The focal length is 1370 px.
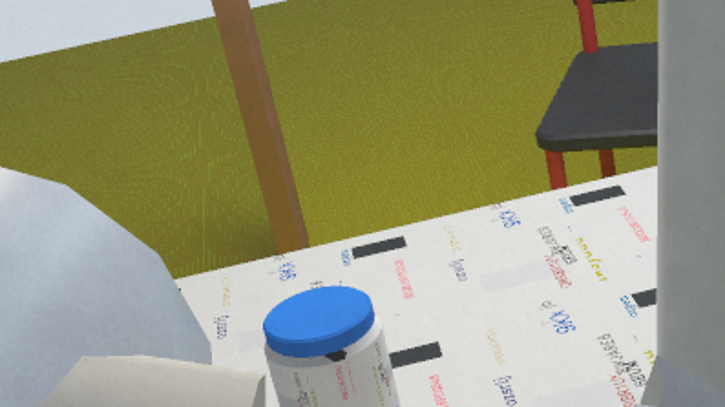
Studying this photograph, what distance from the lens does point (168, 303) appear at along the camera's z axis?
30.0 centimetres

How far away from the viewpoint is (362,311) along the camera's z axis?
3.209 ft

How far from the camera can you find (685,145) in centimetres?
46.4

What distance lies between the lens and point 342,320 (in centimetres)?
97.2

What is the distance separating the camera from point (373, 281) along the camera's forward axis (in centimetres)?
132.6

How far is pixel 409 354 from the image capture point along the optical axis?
46.65 inches

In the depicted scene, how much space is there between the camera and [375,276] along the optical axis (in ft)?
4.384

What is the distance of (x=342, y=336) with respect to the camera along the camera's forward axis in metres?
0.960
